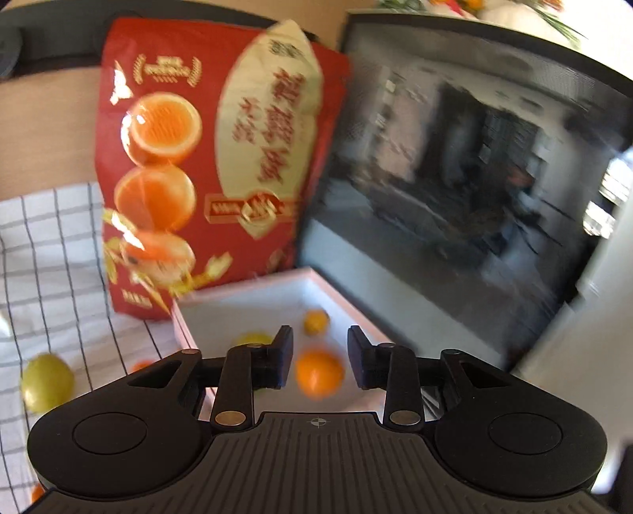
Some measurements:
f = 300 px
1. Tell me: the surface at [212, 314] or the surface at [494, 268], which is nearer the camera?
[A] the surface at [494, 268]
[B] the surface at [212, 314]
B
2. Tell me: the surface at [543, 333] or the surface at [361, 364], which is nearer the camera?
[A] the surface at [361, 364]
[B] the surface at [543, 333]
A
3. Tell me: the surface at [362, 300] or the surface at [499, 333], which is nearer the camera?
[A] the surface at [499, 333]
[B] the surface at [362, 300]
A
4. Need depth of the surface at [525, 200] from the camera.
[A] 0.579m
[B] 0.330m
B
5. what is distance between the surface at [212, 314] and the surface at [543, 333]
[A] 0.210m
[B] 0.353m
B
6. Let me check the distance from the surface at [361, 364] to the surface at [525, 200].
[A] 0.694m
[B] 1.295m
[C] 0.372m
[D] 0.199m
C
